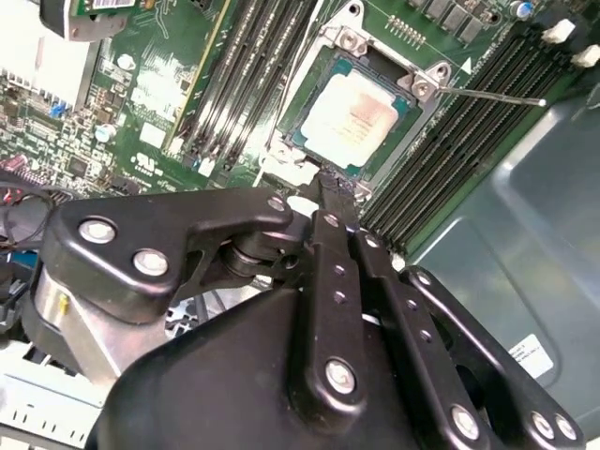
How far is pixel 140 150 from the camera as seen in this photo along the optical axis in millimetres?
228

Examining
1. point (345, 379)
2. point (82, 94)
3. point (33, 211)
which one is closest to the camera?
point (345, 379)

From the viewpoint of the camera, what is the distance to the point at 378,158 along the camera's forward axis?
22.2cm

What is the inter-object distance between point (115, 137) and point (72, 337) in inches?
7.21

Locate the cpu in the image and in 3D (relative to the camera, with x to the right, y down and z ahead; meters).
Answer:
(361,116), at (0.034, -0.058, 0.202)

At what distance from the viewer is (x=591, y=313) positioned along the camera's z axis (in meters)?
0.136

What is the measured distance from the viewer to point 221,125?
21.3cm

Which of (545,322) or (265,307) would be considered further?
(545,322)

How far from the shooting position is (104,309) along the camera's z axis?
69 millimetres

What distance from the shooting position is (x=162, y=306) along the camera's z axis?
0.070 m

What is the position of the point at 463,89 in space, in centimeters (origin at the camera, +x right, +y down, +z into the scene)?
(8.2, -6.6, 18.3)

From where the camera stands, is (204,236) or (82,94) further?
(82,94)

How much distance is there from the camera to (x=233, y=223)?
0.097m

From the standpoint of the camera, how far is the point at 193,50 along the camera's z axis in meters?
0.196

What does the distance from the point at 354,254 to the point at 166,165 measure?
15.8 cm

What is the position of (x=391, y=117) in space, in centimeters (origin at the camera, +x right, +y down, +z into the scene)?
(5.1, -5.7, 20.2)

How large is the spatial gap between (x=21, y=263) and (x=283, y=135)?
0.579 feet

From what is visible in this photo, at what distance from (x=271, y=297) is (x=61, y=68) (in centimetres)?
19.3
